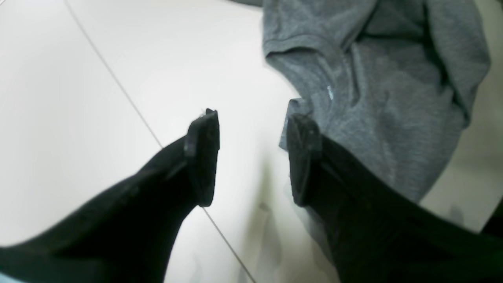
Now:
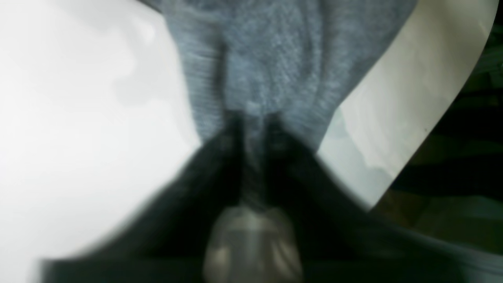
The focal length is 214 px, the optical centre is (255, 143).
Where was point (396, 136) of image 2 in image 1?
[467, 206]
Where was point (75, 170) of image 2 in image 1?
[287, 231]
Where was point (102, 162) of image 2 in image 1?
[296, 228]
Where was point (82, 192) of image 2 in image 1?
[290, 241]
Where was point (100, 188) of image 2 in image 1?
[296, 239]
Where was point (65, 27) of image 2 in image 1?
[278, 171]
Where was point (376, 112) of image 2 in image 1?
[445, 190]
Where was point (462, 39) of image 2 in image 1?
out of view
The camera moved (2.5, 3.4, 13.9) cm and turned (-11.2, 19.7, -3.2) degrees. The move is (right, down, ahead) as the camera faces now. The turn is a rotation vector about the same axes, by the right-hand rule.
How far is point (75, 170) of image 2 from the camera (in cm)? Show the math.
In image 1: (287, 231)
Lens distortion: small
Corrected for the turn = (287, 231) rotated by (11.2, -19.7, 3.2) degrees = (209, 185)
Disparity in x = 209 - 75 = 134 px
Pixels from centre = 209 - 255 = -46 px
Depth = (focal length * move right - pixels from centre * move ahead) / disparity = (214 * 2.5 - (-46) * 13.9) / 134 = (535 - (-639.4)) / 134 = 1174.4 / 134 = 8.8 cm
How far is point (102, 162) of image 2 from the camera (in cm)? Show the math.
In image 1: (296, 228)
Lens distortion: small
Corrected for the turn = (296, 228) rotated by (11.2, -19.7, 3.2) degrees = (218, 182)
Disparity in x = 218 - 102 = 116 px
Pixels from centre = 218 - 255 = -37 px
Depth = (focal length * move right - pixels from centre * move ahead) / disparity = (214 * 2.5 - (-37) * 13.9) / 116 = (535 - (-514.3)) / 116 = 1049.3 / 116 = 9.0 cm
